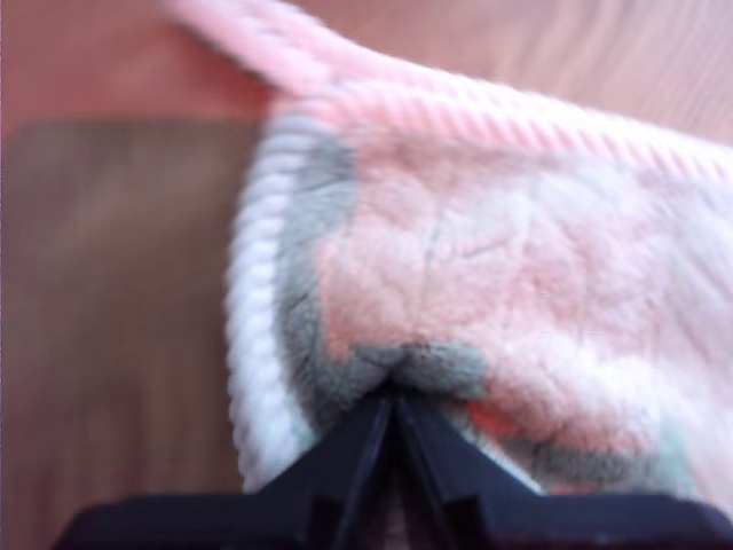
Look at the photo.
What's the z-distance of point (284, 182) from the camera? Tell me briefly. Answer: Estimated at 13.7 centimetres.
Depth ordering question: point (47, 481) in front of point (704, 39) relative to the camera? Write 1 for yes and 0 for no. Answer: 1
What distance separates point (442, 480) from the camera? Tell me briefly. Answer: Close to 8.2 centimetres.
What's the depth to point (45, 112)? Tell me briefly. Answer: Looks like 13.2 centimetres.
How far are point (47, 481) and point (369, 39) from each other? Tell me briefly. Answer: Around 13.8 centimetres, point to point.
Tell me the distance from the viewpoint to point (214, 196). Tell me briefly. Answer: Depth: 13.4 centimetres.
